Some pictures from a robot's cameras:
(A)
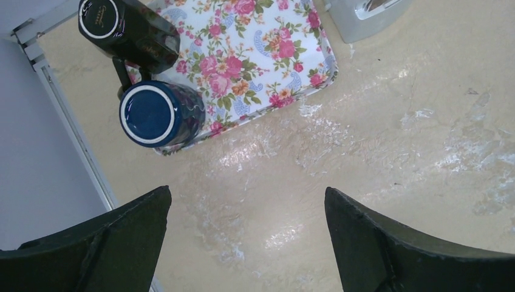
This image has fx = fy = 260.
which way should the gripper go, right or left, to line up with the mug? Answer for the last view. left
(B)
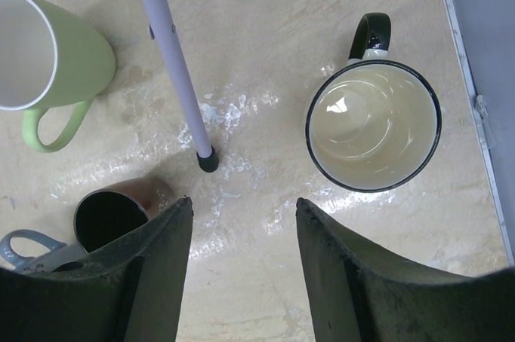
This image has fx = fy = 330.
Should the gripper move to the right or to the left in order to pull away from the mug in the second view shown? right
